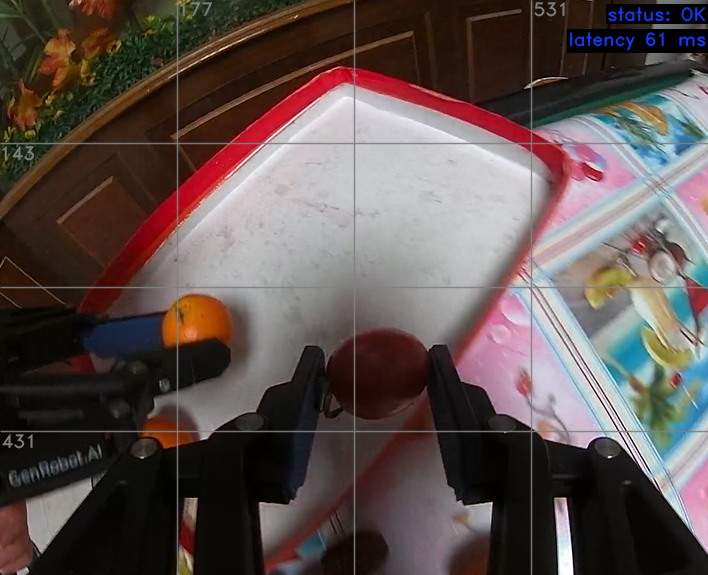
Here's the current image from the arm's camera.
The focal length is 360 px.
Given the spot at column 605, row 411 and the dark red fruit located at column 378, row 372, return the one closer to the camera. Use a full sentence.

In this photo, of the spot at column 605, row 411 and the dark red fruit located at column 378, row 372, the one closer to the camera is the dark red fruit located at column 378, row 372.

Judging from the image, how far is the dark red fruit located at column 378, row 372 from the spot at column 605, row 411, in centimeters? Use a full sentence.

The spot at column 605, row 411 lies at a distance from the dark red fruit located at column 378, row 372 of about 12.2 cm.

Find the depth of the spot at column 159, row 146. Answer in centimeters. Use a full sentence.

Relative to the camera, the spot at column 159, row 146 sits at a depth of 71.4 cm.

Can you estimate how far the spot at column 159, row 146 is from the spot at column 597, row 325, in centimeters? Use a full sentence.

A straight line from the spot at column 597, row 325 to the spot at column 159, row 146 would be 88.6 cm long.

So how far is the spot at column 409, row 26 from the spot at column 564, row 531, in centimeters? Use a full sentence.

The straight-line distance between the spot at column 409, row 26 and the spot at column 564, row 531 is 98.6 cm.

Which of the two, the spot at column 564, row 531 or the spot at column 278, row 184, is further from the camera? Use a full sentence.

Of the spot at column 564, row 531 and the spot at column 278, row 184, the more remote from the camera is the spot at column 278, row 184.

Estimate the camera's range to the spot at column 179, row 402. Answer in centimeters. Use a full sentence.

Along the camera's viewing axis, the spot at column 179, row 402 is 17.7 cm out.

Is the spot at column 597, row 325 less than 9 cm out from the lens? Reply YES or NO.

NO

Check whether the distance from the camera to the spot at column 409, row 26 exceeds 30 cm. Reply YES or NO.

YES

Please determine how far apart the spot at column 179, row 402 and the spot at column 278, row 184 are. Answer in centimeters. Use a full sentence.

Going straight from the spot at column 179, row 402 to the spot at column 278, row 184 covers 15.6 cm.

